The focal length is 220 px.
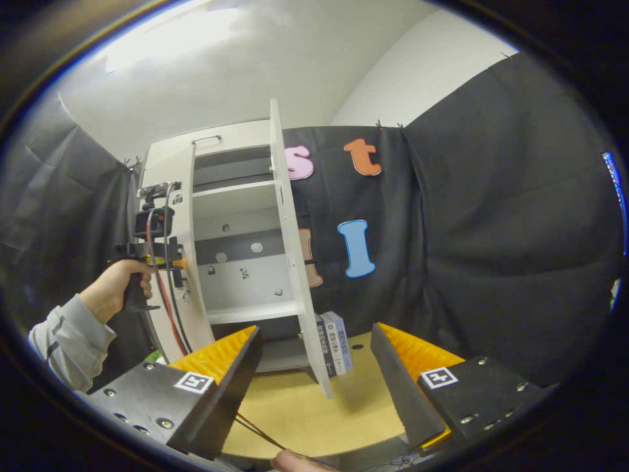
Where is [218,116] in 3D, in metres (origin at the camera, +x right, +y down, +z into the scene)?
(-1.096, -1.566, 1.856)

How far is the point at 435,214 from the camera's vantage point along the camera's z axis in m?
0.961

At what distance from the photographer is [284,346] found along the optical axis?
0.701 metres

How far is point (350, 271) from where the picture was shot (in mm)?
1001

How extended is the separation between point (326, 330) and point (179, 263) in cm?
51.2

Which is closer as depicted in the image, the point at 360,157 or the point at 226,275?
the point at 226,275

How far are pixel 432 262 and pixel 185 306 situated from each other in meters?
1.118

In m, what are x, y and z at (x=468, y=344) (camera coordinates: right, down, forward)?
(0.786, 0.616, 0.708)

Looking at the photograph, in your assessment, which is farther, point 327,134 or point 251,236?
point 327,134

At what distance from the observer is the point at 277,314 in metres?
0.558

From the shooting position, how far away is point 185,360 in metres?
0.080

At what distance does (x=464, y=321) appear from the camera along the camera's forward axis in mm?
757

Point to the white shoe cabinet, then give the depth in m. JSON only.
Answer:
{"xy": [234, 262], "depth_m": 0.843}

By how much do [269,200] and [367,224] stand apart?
1.653 feet

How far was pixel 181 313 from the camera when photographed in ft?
1.451

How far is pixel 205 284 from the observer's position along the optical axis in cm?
80.2

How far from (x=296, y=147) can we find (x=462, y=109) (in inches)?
36.05

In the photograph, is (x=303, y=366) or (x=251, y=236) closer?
(x=303, y=366)
